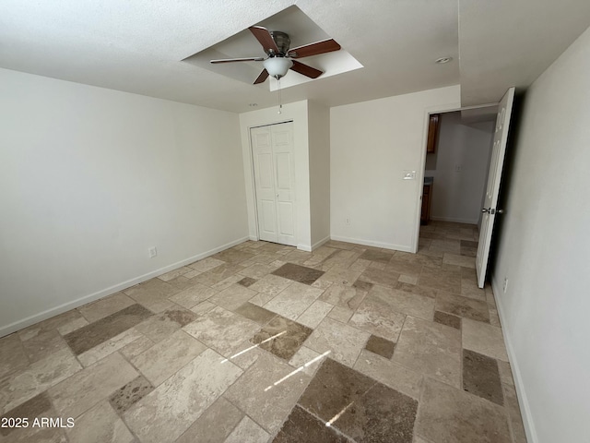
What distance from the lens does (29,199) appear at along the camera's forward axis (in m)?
2.13

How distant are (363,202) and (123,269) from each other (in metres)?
3.49

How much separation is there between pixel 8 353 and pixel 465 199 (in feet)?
22.6

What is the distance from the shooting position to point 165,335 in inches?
78.9

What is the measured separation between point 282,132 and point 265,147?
1.34 ft

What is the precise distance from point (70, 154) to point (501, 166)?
424cm

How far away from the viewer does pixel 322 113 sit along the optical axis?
3611 mm

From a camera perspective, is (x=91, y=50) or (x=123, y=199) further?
(x=123, y=199)

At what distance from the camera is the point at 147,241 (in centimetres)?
299

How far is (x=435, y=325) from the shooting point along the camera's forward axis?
2010 millimetres

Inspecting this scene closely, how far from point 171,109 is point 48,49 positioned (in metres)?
1.38

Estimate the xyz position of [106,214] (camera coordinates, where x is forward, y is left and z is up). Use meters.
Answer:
(2.60, 2.12, 0.08)

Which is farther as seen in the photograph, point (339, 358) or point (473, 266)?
point (473, 266)

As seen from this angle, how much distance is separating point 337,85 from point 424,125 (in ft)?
4.43

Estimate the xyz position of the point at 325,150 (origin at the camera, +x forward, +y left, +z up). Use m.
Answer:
(3.85, -0.51, 1.17)

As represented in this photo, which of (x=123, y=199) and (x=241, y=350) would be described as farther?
(x=123, y=199)

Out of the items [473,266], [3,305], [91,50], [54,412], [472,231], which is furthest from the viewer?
[472,231]

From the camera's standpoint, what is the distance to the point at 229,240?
13.4 ft

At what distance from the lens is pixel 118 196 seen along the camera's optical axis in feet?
8.77

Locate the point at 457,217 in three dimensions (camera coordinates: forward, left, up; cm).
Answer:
(515, -362, 9)

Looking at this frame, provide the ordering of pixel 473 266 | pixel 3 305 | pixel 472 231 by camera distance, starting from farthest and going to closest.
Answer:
pixel 472 231 → pixel 473 266 → pixel 3 305

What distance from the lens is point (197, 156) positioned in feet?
11.2

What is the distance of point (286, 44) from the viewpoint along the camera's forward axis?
6.51ft
